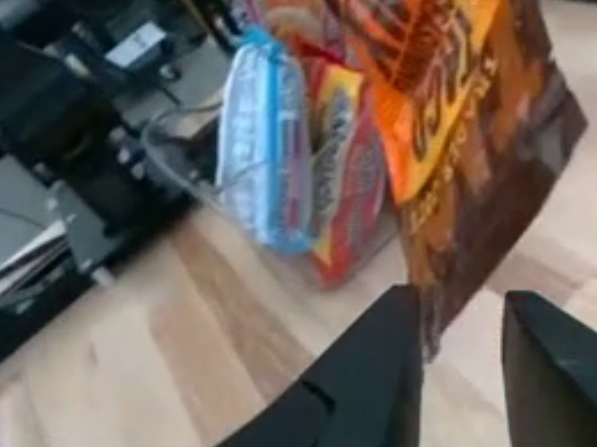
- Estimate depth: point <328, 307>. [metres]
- 0.465 metres
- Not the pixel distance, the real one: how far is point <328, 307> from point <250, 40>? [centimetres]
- 17.0 centimetres
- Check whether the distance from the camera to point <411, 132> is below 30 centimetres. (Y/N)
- Y
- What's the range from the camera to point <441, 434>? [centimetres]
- 35.2 centimetres
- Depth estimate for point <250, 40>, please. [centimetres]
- 46.0 centimetres
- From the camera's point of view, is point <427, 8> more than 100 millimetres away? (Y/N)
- Y
